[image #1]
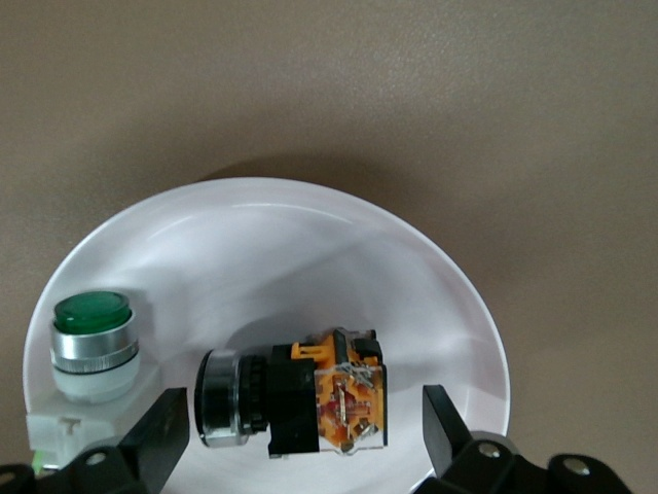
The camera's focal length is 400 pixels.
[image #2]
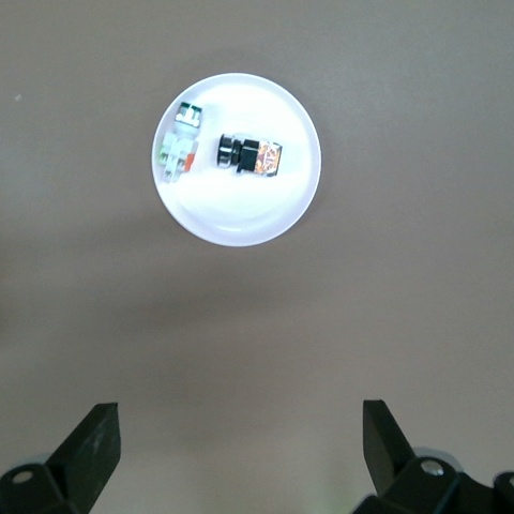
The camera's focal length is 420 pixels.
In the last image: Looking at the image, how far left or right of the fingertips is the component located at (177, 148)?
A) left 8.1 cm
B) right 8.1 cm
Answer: A) left 8.1 cm
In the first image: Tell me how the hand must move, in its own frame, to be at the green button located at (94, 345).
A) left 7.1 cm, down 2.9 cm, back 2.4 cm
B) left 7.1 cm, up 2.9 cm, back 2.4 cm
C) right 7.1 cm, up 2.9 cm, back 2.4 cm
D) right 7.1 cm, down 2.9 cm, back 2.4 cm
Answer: B) left 7.1 cm, up 2.9 cm, back 2.4 cm
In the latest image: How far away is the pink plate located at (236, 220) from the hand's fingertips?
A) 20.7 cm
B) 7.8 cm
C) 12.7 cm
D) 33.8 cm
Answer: D) 33.8 cm
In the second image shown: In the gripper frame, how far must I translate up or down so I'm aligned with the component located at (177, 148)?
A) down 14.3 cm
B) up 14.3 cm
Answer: B) up 14.3 cm
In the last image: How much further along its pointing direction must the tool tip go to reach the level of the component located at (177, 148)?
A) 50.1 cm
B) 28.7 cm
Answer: B) 28.7 cm
